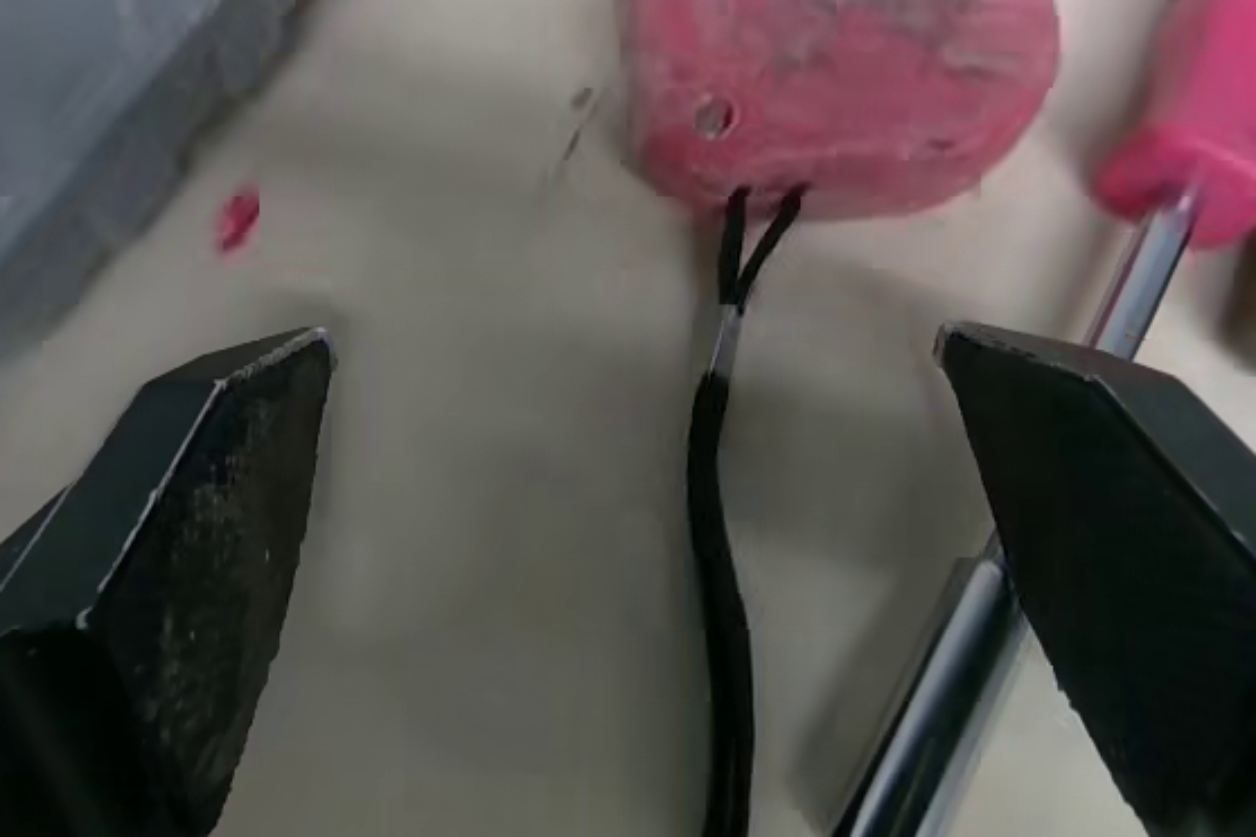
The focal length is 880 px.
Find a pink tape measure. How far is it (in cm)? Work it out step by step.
Location: (830, 21)
Edge pixels: (621, 29), (1056, 29)
Size in the image = 1056 - 621 = 435 px
Actual size: about 6.1 cm
Distance from the camera = focal length * actual size / size in the image = 880 * 6.1 / 435 = 12.3 cm
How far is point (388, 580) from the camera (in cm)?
10.4
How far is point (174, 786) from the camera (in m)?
0.062
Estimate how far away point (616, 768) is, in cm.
9.5
